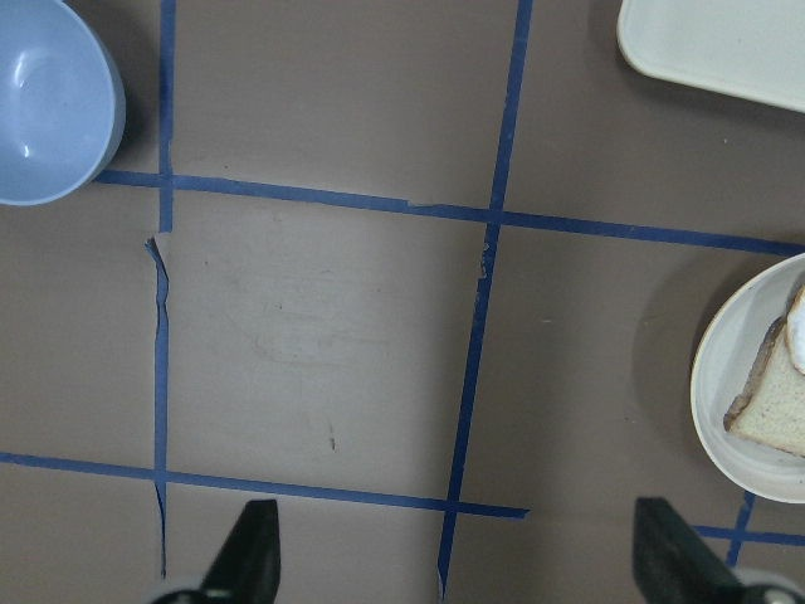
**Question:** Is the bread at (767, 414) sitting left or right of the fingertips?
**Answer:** right

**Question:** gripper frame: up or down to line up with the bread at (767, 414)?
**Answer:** down

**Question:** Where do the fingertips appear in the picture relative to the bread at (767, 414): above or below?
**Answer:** below

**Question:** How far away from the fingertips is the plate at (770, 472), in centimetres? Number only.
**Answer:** 41.2

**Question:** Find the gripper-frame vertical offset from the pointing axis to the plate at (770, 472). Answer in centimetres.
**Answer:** down 10.8

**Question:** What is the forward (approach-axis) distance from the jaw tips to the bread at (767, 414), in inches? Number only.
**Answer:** 10.9

